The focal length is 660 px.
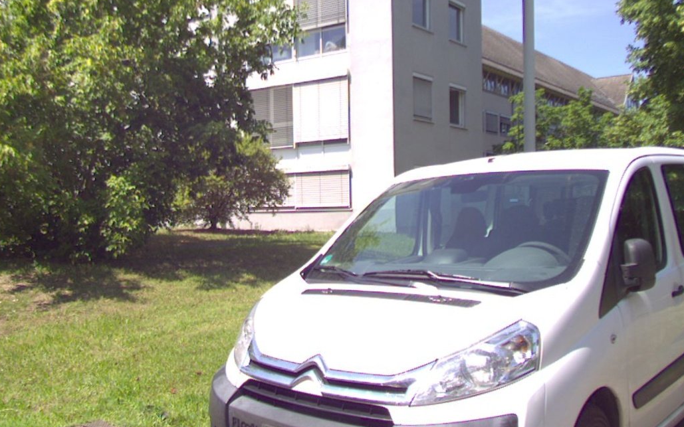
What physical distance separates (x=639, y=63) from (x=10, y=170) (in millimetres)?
16746

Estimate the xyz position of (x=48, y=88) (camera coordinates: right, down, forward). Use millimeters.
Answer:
(-4461, -1853, 9648)

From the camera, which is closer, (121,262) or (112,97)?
(112,97)

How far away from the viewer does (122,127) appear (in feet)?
35.0

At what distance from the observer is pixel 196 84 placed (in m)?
10.7

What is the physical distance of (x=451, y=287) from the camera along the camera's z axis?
10.1 ft

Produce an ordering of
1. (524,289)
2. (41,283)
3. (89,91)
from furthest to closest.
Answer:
(89,91), (41,283), (524,289)

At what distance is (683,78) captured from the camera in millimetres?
18656

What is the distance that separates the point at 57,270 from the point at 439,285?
7992 mm

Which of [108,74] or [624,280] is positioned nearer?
[624,280]

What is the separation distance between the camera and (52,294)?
8514 millimetres

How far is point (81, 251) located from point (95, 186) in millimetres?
1265

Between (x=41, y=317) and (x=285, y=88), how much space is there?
55.4ft

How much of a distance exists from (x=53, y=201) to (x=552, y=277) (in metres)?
8.69

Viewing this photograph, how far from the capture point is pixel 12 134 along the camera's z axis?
364 inches

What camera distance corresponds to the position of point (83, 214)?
32.7 feet

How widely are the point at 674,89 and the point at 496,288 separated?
1918 centimetres

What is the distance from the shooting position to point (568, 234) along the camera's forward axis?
4.53 meters

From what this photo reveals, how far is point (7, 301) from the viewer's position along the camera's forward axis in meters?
8.08

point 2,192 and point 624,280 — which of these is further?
point 2,192

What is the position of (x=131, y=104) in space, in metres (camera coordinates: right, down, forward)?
(-3.09, -1.56, 9.46)

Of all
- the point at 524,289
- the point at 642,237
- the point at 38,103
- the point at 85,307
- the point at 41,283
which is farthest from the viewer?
the point at 38,103

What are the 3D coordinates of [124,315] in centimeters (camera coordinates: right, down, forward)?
(-257, 118, 760)
